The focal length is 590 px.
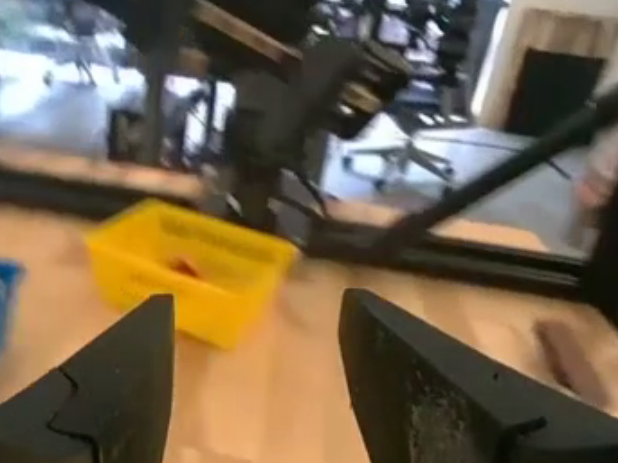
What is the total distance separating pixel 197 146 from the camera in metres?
2.78

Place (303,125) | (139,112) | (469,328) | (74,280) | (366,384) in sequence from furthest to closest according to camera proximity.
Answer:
1. (139,112)
2. (469,328)
3. (74,280)
4. (303,125)
5. (366,384)

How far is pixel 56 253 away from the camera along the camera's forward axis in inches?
21.29

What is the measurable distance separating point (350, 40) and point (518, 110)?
13.453ft

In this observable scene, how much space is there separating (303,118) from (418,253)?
375 millimetres

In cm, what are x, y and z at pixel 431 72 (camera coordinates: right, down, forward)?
(41.7, -55.4, 211.2)

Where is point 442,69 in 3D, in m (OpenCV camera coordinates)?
(0.455, -0.568, 2.121)

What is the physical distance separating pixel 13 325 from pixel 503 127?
13.447 ft

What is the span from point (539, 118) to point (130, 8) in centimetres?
421.2

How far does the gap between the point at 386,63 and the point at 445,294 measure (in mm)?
340

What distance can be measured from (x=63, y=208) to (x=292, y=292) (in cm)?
27.8

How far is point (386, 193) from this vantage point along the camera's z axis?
3253 mm

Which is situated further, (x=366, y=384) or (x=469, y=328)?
(x=469, y=328)

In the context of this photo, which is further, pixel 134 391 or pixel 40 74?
pixel 40 74

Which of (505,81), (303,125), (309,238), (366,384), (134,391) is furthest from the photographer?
(505,81)

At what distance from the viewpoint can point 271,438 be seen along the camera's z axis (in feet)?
1.25

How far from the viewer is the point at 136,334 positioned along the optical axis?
0.270ft

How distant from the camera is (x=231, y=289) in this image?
53.8cm

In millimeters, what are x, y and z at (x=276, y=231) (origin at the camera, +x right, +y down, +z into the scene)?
(-35, 0, 602)

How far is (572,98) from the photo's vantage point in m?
4.06

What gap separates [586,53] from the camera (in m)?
3.92

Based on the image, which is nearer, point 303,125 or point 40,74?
point 303,125

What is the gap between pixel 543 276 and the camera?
65.3 cm
